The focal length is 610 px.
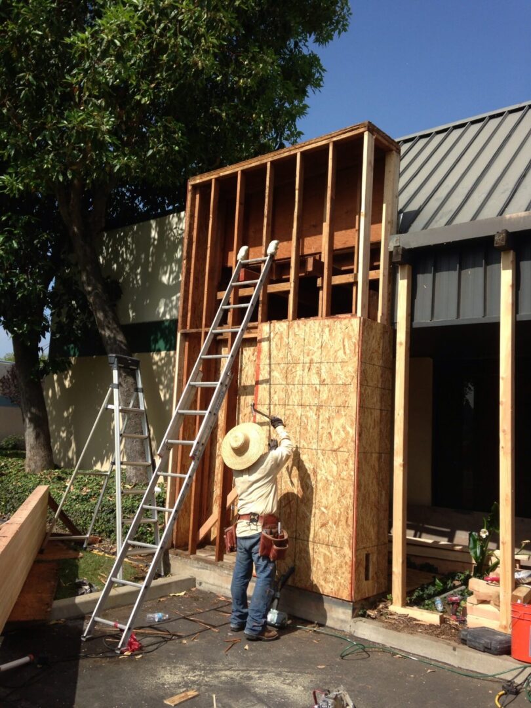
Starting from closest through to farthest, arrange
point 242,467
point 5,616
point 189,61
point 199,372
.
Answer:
point 5,616
point 242,467
point 199,372
point 189,61

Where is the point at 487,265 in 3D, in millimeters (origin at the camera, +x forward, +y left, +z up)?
(6762, -2469, 988)

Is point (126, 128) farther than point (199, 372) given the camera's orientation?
Yes

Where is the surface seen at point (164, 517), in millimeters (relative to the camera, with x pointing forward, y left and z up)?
(9477, 1569, -2551)

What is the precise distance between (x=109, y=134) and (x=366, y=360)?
6.40 m

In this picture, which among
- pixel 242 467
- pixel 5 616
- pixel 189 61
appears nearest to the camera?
pixel 5 616

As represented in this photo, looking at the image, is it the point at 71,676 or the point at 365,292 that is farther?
the point at 365,292

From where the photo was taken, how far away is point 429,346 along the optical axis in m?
9.72

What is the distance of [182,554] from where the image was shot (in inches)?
337

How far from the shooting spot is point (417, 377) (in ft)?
36.4

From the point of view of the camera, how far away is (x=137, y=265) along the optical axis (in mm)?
13000

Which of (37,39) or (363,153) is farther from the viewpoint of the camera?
(37,39)

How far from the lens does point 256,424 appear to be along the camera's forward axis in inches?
290

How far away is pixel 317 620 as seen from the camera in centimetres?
682

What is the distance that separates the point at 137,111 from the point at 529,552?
31.7 ft

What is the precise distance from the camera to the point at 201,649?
6.07 m

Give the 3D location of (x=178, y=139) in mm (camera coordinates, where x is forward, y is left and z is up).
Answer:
(10812, 1546, 3809)

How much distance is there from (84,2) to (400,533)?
10961 mm

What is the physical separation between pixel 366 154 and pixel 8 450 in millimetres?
16154

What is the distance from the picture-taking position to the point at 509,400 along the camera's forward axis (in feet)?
20.4

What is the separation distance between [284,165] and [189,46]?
120 inches

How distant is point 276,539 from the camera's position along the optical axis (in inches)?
259

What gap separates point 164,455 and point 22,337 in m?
6.74
